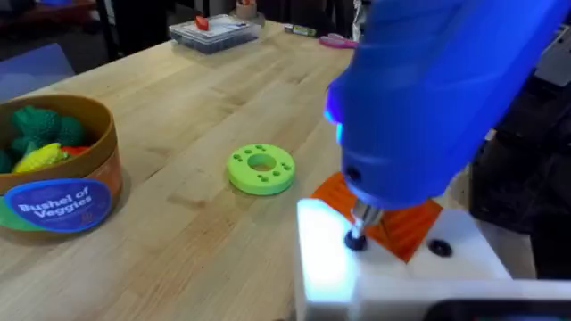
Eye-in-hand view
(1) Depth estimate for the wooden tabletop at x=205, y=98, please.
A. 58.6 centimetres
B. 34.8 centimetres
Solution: A. 58.6 centimetres
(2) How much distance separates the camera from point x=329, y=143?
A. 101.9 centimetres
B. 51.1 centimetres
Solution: B. 51.1 centimetres
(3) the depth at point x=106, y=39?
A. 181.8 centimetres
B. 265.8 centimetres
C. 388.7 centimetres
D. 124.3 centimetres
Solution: B. 265.8 centimetres
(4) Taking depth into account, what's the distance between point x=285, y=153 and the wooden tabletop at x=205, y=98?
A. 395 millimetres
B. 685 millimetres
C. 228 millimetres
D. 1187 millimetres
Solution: C. 228 millimetres
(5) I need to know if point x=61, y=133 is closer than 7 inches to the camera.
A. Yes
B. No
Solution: B. No
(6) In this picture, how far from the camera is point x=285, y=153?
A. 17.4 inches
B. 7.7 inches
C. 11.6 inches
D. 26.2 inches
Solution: A. 17.4 inches
